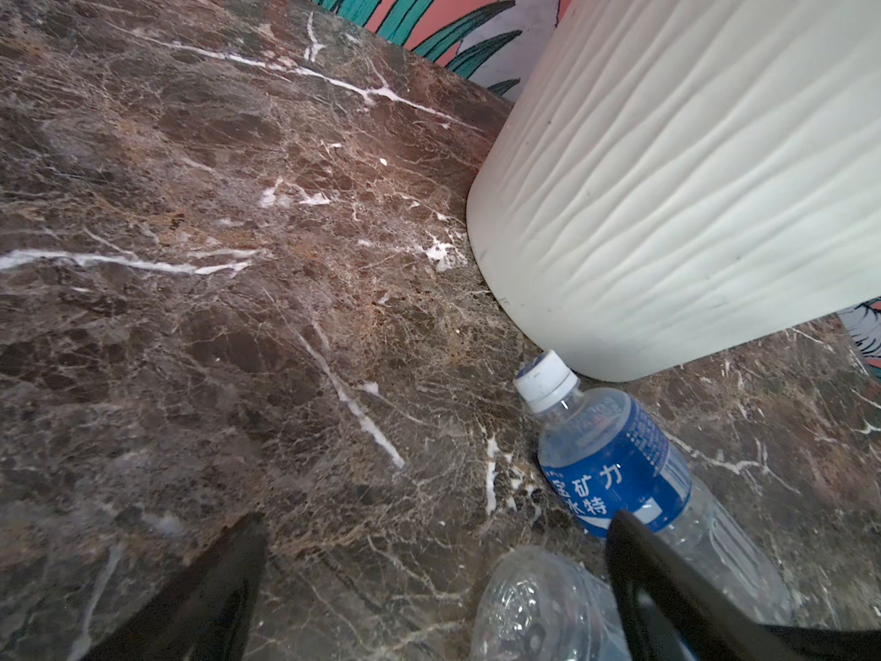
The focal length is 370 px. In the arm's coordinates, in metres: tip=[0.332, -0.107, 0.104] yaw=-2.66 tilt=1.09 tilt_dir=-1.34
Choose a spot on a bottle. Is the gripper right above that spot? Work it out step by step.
Bottle: at (610, 464)
Spot straight below the gripper: (340, 552)
Gap right in the image ≈ 0.113 m
Gap up in the image ≈ 0.032 m
Image right, in the arm's axes = (cos(yaw), sin(yaw)) = (cos(-2.66), sin(-2.66)) = (-0.886, -0.463)
Image up, in the arm's axes = (-sin(yaw), cos(yaw)) = (0.463, -0.886)
Move = gap right · image right + gap up · image up = 0.113 · (-0.886, -0.463) + 0.032 · (0.463, -0.886) = (-0.085, -0.081) m
New position = tip + move = (0.332, -0.107) + (-0.085, -0.081) = (0.247, -0.188) m
Distance to move = √((-0.085)² + (-0.081)²) = 0.117 m
Lined up (within 0.02 m)? 0.117 ≥ 0.02, so no
